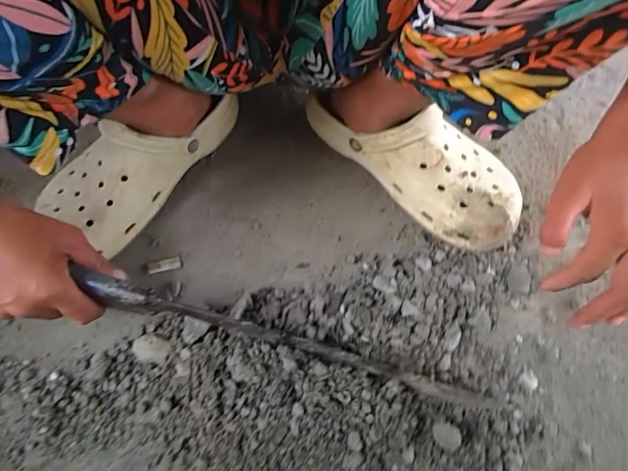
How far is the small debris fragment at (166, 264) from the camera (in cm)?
41.5
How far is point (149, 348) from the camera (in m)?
0.365
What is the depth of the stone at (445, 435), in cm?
32.9
